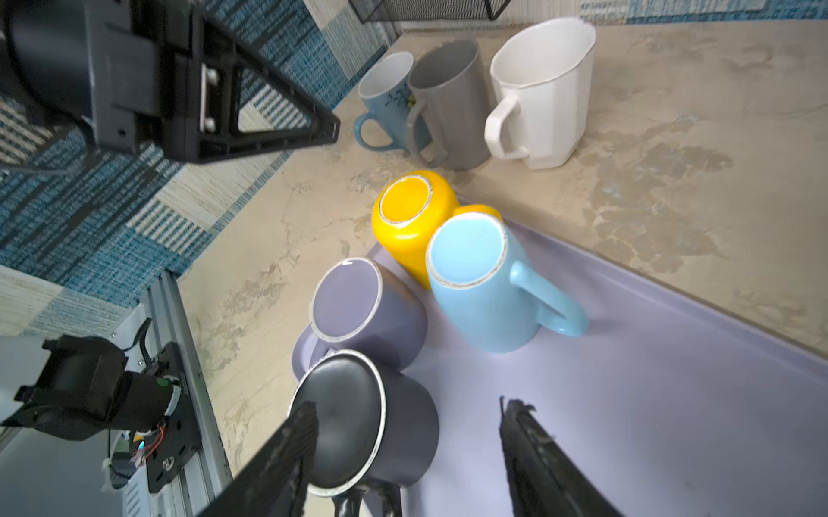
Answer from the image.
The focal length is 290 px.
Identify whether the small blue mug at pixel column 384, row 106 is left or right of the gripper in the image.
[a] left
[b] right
a
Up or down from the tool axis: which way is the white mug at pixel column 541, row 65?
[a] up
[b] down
a
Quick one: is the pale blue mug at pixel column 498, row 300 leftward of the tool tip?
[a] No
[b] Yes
a
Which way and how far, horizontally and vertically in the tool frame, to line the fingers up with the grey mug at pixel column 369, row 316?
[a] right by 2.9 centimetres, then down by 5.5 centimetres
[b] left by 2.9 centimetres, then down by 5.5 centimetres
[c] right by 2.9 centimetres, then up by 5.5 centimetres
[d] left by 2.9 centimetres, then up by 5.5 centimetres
b
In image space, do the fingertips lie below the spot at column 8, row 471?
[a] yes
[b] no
b
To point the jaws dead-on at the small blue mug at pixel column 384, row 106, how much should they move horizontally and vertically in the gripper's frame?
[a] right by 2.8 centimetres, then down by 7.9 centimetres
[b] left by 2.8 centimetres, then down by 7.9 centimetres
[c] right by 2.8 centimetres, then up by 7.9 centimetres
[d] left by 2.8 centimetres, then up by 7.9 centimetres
d
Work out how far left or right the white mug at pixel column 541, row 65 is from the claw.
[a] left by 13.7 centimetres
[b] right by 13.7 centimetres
b
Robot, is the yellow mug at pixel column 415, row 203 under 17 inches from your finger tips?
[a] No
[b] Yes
b
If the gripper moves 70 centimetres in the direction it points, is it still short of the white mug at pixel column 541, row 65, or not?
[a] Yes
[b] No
b
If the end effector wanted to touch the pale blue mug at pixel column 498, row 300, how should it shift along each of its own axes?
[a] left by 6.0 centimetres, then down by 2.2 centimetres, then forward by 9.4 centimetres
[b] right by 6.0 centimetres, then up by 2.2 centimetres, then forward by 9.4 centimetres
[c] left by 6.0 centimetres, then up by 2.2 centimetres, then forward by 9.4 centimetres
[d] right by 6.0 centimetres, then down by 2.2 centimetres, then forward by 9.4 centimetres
d
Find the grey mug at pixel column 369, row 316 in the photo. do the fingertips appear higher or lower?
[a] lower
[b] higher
a
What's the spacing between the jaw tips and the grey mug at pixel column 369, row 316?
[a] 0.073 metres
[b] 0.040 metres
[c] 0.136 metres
c
